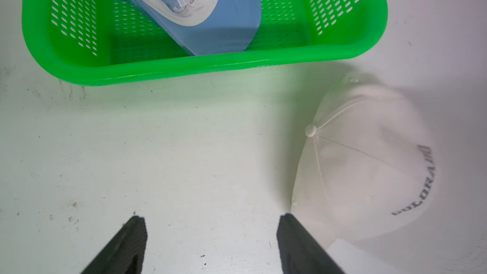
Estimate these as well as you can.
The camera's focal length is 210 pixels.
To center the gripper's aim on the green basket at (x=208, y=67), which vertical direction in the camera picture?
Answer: Up
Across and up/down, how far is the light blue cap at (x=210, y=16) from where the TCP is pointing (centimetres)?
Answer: 0.5 centimetres to the left; 6.4 centimetres up
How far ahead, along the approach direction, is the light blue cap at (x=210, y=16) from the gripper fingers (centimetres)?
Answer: 26.6 centimetres
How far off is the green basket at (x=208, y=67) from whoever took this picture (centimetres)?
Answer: 19.7 centimetres
